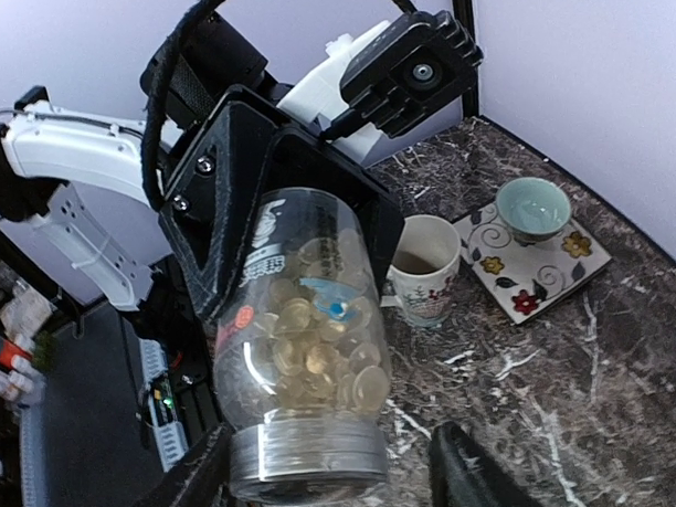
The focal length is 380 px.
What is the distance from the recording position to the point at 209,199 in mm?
146

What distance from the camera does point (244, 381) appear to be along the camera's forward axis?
0.084 m

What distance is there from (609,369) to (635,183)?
321 mm

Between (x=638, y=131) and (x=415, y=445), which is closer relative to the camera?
(x=415, y=445)

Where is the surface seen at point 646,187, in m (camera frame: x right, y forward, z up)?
(0.511, 0.475, 0.108)

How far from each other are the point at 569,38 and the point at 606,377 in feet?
1.711

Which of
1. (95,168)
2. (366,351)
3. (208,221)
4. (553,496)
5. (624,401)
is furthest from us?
(624,401)

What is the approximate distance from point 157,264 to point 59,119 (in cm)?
51.1

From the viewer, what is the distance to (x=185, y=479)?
6.2 centimetres

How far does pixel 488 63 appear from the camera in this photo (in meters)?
0.694

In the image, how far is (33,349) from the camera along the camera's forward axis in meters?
0.634

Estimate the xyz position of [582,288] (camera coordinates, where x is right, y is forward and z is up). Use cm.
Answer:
(36.1, 47.7, -5.3)

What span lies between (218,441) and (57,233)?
40.9 centimetres

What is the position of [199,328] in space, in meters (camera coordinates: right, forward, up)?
(-0.231, 0.594, -0.125)

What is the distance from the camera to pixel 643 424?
0.336 m

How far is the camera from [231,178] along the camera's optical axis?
0.392 ft

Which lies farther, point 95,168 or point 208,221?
point 95,168

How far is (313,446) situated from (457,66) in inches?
5.19

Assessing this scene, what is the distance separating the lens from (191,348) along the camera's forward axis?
570 millimetres

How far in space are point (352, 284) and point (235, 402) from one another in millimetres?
45

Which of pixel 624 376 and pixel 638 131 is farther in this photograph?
pixel 638 131

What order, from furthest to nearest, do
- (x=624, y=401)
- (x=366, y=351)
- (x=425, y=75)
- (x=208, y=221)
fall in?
(x=624, y=401) → (x=208, y=221) → (x=425, y=75) → (x=366, y=351)

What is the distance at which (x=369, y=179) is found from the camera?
180 millimetres
